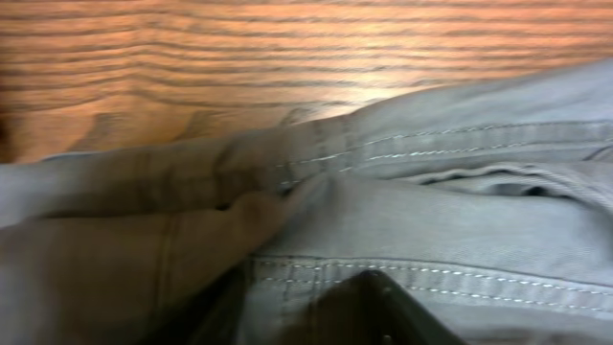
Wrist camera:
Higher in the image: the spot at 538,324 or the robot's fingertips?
In the image, the robot's fingertips appear higher than the spot at 538,324.
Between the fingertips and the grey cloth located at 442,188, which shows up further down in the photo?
The fingertips are further down in the photo.
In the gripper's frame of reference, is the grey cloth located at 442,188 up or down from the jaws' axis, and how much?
It's 1.0 in up in the gripper's frame.
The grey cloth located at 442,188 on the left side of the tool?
no
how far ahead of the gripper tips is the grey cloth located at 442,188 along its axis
Around 0.7 in forward.
